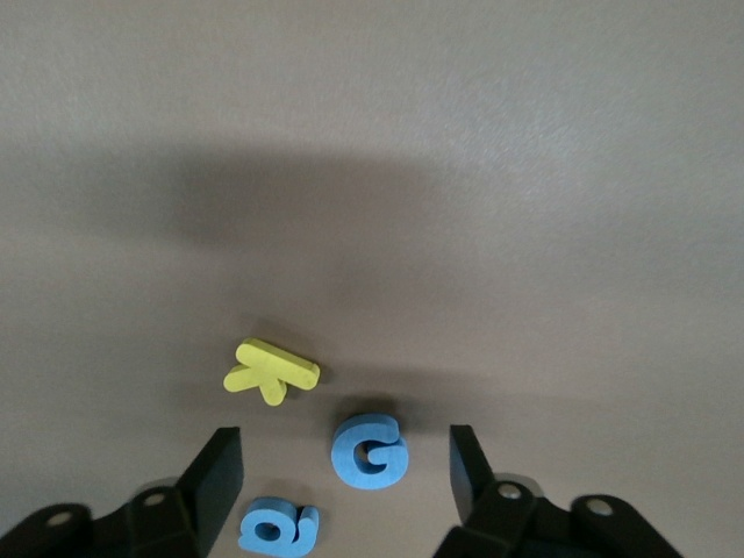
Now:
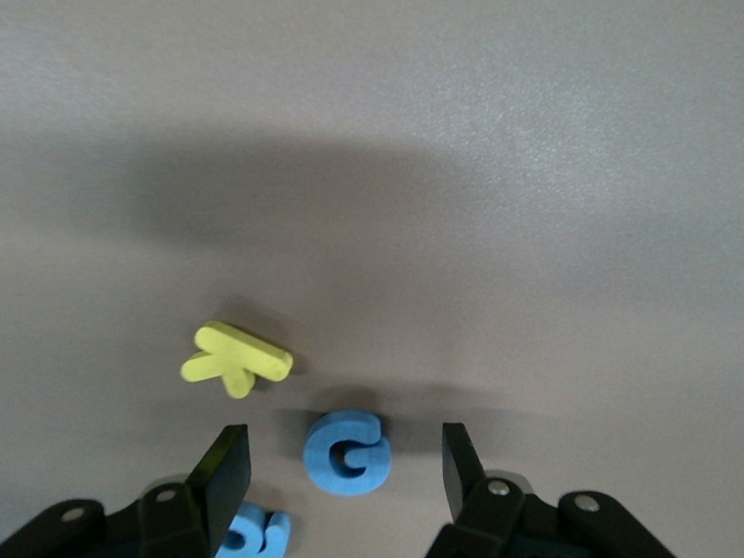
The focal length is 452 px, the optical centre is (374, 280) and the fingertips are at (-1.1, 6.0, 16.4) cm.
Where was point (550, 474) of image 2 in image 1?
[556, 468]
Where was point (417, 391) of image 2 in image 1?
[431, 393]
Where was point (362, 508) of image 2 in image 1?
[383, 501]
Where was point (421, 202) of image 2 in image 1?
[426, 208]
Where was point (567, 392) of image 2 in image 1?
[569, 389]
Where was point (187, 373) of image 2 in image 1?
[229, 385]
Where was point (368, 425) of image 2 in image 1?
[387, 426]
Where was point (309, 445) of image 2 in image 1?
[336, 445]
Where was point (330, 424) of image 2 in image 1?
[355, 426]
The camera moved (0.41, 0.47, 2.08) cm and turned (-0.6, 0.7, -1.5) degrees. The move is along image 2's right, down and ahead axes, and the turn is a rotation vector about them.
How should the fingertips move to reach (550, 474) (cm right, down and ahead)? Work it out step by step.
Match in image 1: (556, 468)
Lens distortion: small
Without the rotation = (556, 468) rotated by (0.6, -0.7, 1.5) degrees = (544, 466)
Shift in y = 466 - 474 = -8 px, too small to triangulate
Estimated depth ≈ 16.8 cm
Right of the camera = (x - centre x) · depth / focal length = (550 - 374) · 16.8 / 452 = 6.5 cm
Down from the camera = (y - centre y) · depth / focal length = (474 - 280) · 16.8 / 452 = 7.2 cm
From the fingertips = (right, down, depth) - fingertips = (6.5, 7.2, 16.8) - (-1.1, 6.0, 16.4) = (7.6, 1.2, 0.4) cm
Between the fingers? no
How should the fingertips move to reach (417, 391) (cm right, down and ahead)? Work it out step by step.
Match in image 1: (431, 393)
Lens distortion: small
Without the rotation = (431, 393) rotated by (0.6, -0.7, 1.5) degrees = (422, 389)
Shift in x = 422 - 417 = 5 px, too small to triangulate
Estimated depth ≈ 16.1 cm
Right of the camera = (x - centre x) · depth / focal length = (417 - 374) · 16.1 / 452 = 1.5 cm
Down from the camera = (y - centre y) · depth / focal length = (391 - 280) · 16.1 / 452 = 4.0 cm
From the fingertips = (right, down, depth) - fingertips = (1.5, 4.0, 16.1) - (-1.1, 6.0, 16.4) = (2.6, -2.0, -0.3) cm
Between the fingers? no
